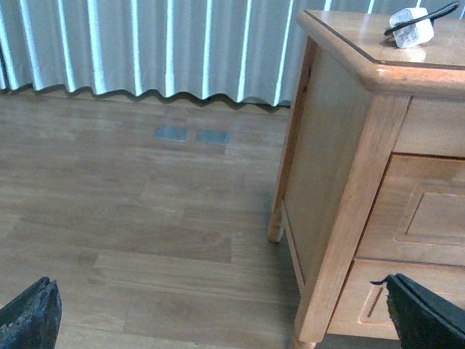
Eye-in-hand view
[request] What is the fingertip distance to the drawer at pixel (438, 127)? (in cm)
[reply] About 41.8 cm.
